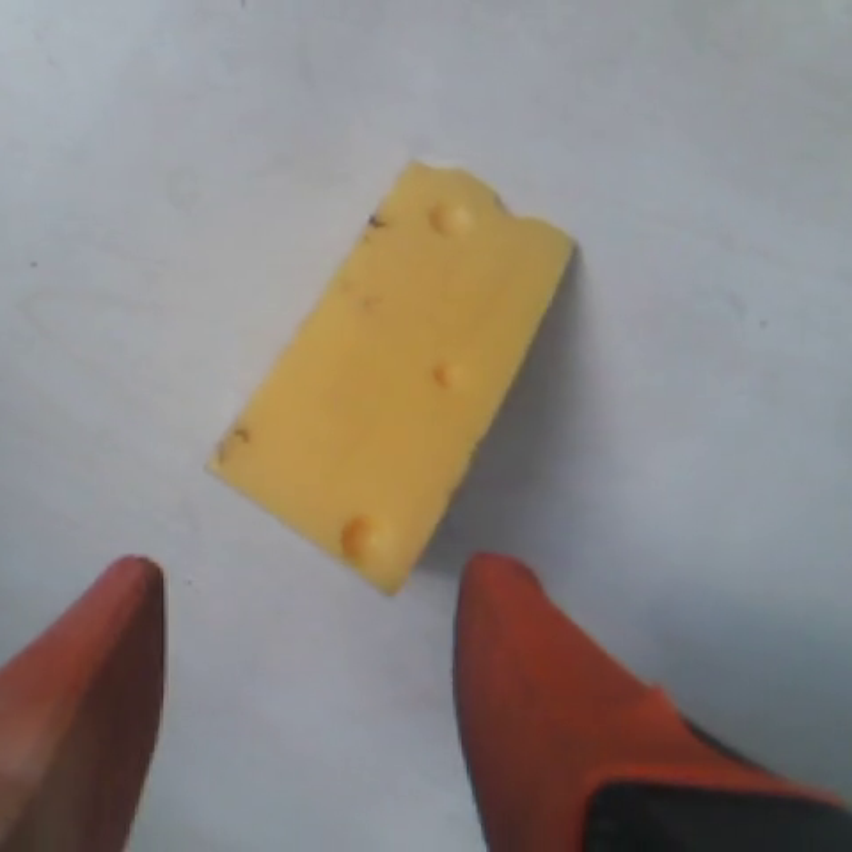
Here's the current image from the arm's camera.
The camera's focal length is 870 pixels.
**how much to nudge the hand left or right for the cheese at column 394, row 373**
12 millimetres right

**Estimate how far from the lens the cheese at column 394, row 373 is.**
132 millimetres

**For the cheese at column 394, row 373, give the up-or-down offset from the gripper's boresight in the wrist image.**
28 millimetres up

